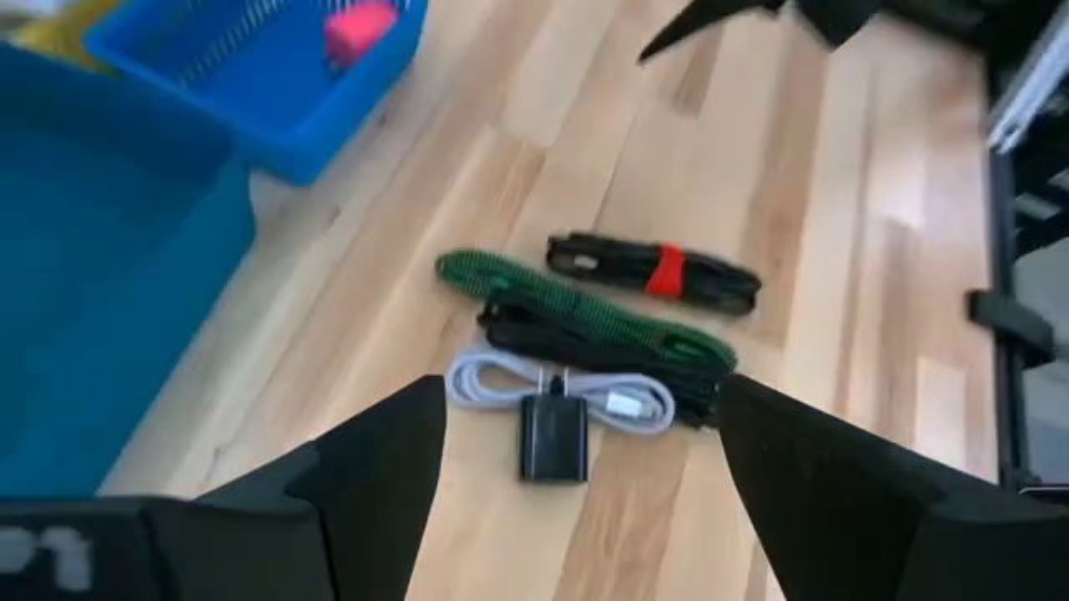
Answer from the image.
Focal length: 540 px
Question: With respect to the yellow tray at column 50, row 35, what is the relative position of the small black plug-in charger block at column 552, row 409 along the camera's left/right, up/down and forward/back axes?
Options: left: 23.4 cm, then up: 17.4 cm, then back: 0.2 cm | right: 23.4 cm, then up: 17.4 cm, then back: 0.2 cm | left: 23.4 cm, then down: 17.4 cm, then back: 0.2 cm | right: 23.4 cm, then down: 17.4 cm, then back: 0.2 cm
Answer: right: 23.4 cm, then down: 17.4 cm, then back: 0.2 cm

Question: Is the small black plug-in charger block at column 552, row 409 too big across to fit between gripper fingers set to 1.6 cm?
Options: Yes | No
Answer: Yes

Question: To be placed on the blue tray at column 251, row 72, does the small black plug-in charger block at column 552, row 409 have to go down or up in the frame?
Options: up | down
Answer: up

Question: Quick one: in the image, is the blue tray at column 251, row 72 right of the yellow tray at column 50, row 35 or left of it?
Options: left | right
Answer: right

